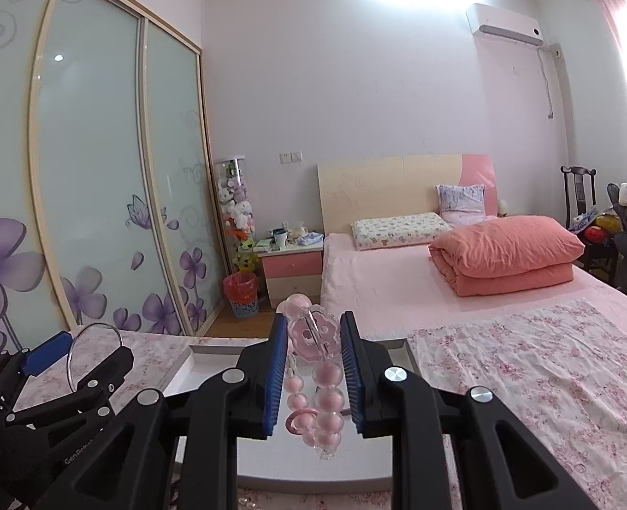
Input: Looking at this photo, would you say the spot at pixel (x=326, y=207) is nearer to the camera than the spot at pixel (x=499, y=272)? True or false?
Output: false
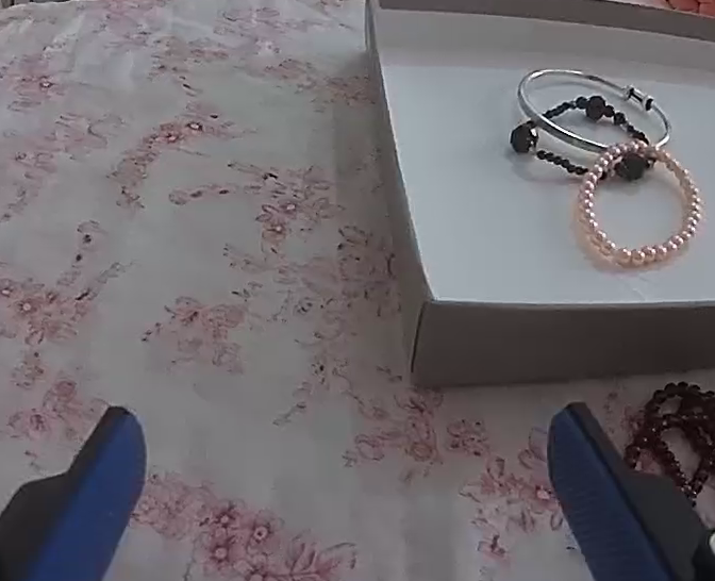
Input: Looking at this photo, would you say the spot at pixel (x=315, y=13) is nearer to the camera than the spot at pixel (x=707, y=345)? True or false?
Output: false
